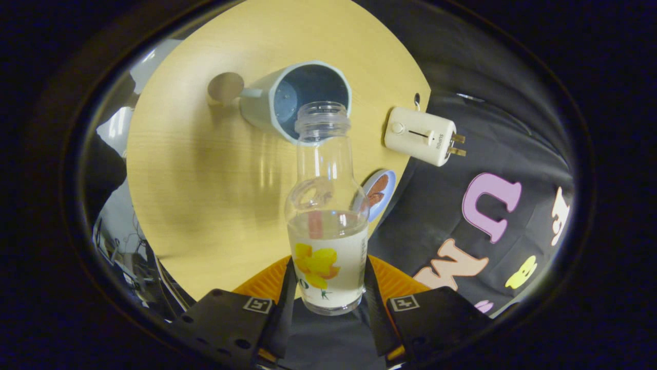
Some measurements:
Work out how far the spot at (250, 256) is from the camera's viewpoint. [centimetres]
31.4

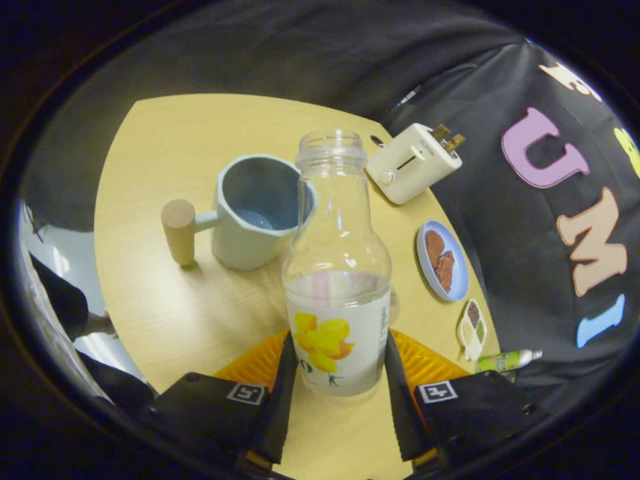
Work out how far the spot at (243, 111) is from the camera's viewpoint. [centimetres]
37.2

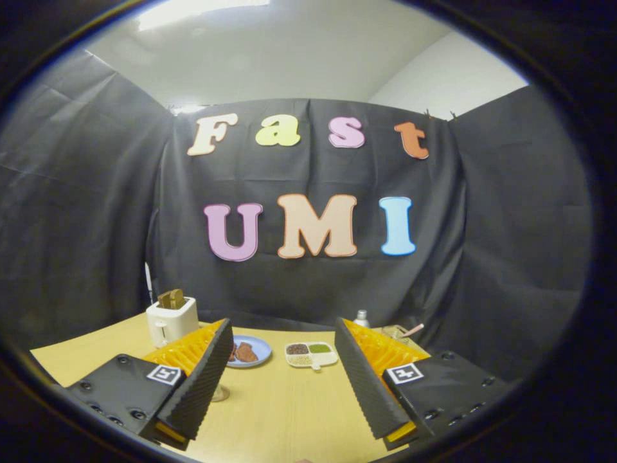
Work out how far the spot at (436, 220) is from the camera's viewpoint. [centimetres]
80.2

